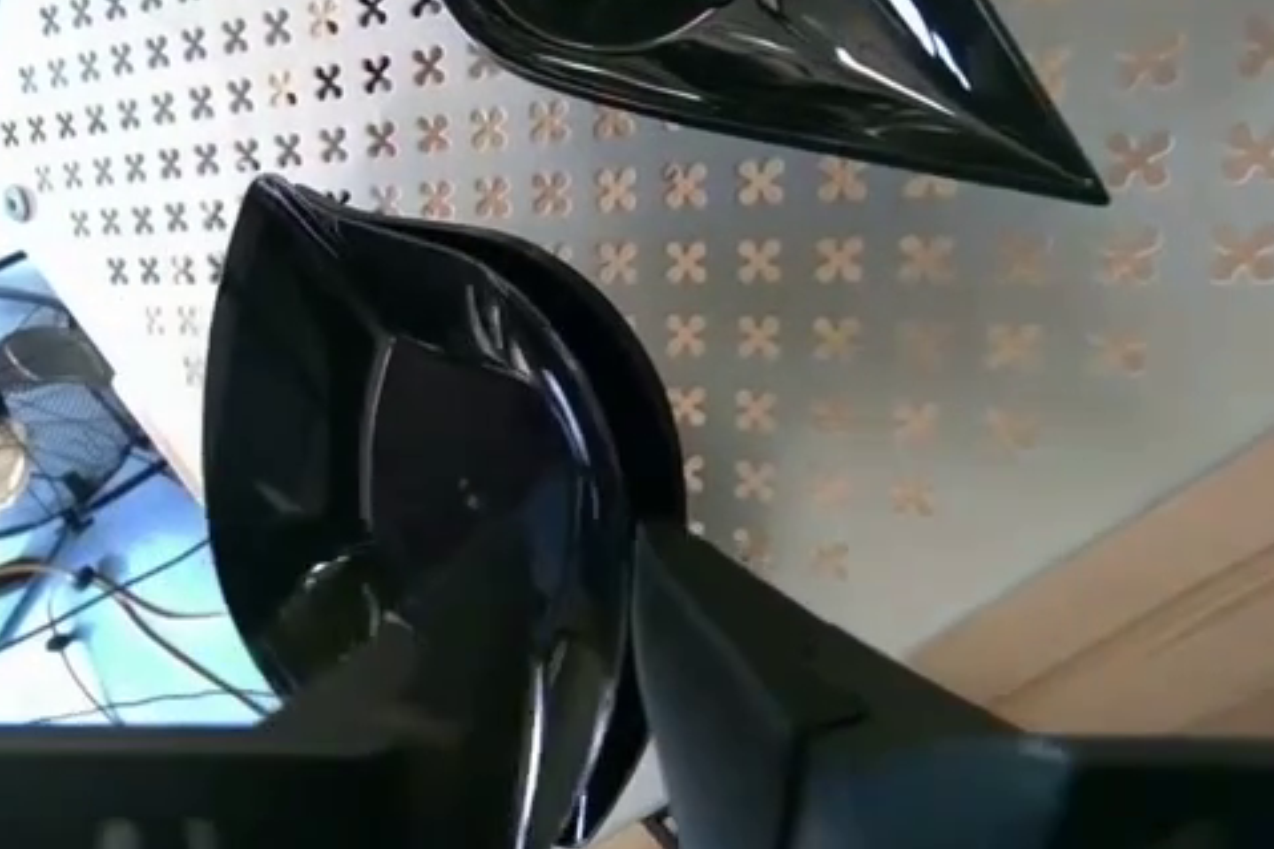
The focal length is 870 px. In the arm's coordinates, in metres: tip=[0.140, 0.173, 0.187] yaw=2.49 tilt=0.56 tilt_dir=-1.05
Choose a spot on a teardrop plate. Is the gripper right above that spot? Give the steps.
Teardrop plate: at (722, 6)
Where the gripper would land: (687, 499)
Gap right in the image ≈ 0.009 m
Gap up in the image ≈ 0.070 m
Image right, in the arm's axes = (cos(yaw), sin(yaw)) = (cos(2.49), sin(2.49)) = (-0.795, 0.606)
Image up, in the arm's axes = (-sin(yaw), cos(yaw)) = (-0.606, -0.795)
Move = gap right · image right + gap up · image up = 0.009 · (-0.795, 0.606) + 0.070 · (-0.606, -0.795) = (-0.050, -0.050) m
Goal = tip + move = (0.140, 0.173) + (-0.050, -0.050) = (0.090, 0.123) m
Distance to move = √((-0.050)² + (-0.050)²) = 0.071 m
Lined up (within 0.02 m)? 0.071 ≥ 0.02, so no
